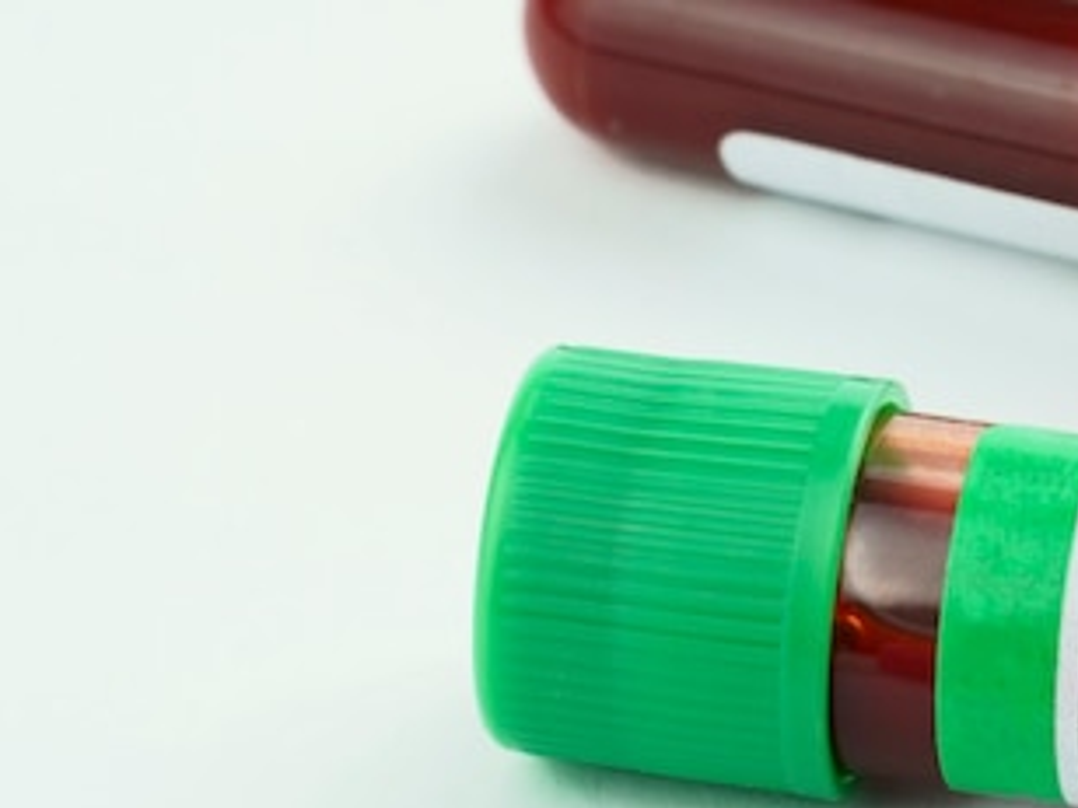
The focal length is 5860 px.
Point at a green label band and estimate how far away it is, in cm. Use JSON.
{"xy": [1009, 613], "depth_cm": 25.4}
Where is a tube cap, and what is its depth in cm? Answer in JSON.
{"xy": [670, 564], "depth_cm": 25.7}
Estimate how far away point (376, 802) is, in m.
0.264
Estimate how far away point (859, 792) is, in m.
0.262
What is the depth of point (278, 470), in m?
0.283
